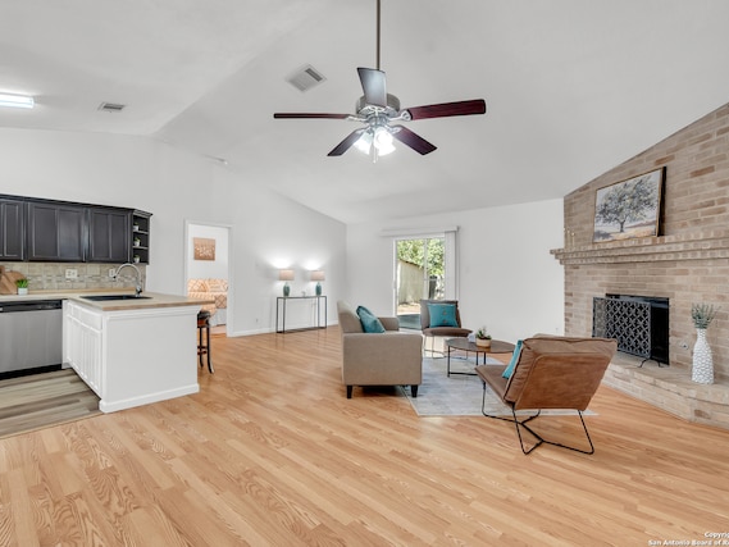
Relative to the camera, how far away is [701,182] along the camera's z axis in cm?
356

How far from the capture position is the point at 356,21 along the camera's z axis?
3.08 m

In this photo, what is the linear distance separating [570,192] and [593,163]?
2.59 feet

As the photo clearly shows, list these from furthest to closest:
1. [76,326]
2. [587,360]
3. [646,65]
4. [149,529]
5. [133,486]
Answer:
[76,326], [646,65], [587,360], [133,486], [149,529]

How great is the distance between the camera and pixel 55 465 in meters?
2.23

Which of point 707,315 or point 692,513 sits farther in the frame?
point 707,315

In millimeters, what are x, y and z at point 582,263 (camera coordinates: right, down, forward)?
(2850, -137, 4956)

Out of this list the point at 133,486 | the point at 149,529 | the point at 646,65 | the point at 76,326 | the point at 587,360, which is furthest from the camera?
the point at 76,326

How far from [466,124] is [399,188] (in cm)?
216

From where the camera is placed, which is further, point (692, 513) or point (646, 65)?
point (646, 65)

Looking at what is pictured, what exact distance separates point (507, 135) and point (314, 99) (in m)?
2.25

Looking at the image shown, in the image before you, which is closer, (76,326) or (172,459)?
(172,459)

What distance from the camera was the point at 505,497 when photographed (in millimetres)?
2061

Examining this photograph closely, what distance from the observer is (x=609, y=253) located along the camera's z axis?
14.5 feet

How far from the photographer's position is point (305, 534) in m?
1.73

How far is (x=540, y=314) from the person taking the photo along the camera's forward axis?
5.74m

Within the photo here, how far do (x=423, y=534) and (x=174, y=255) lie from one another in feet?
18.4

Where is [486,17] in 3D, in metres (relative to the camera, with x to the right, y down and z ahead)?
(0.92, -1.96, 2.85)

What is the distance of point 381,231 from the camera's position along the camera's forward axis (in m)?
8.00

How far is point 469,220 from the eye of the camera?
6.60m

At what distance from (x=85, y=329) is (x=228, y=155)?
3.56m

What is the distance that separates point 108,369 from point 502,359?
15.7 ft

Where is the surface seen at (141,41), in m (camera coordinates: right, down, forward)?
(-1.73, -1.80, 2.77)
